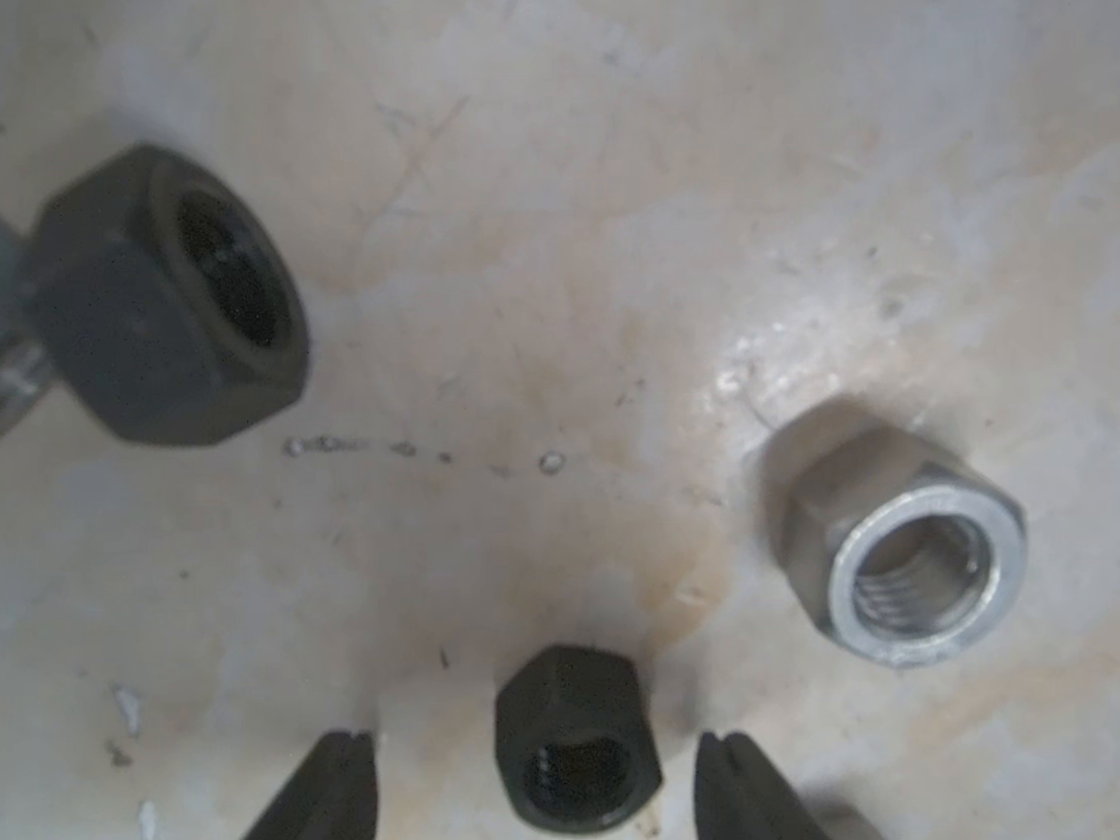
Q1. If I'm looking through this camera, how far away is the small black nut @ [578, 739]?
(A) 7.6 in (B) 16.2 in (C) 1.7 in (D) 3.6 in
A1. (D) 3.6 in

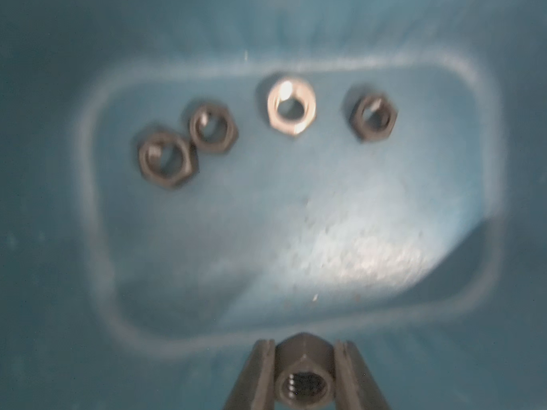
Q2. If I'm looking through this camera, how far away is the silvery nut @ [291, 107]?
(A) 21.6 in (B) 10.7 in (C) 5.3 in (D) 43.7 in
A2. (C) 5.3 in

